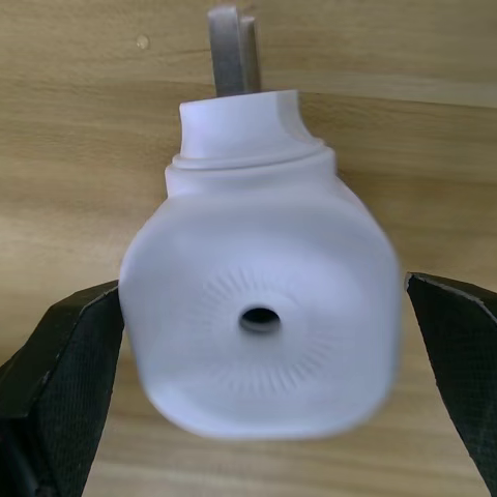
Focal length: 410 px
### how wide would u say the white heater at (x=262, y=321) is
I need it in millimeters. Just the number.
47

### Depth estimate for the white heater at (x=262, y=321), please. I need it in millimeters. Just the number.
86

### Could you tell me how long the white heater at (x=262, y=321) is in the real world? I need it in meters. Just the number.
0.076

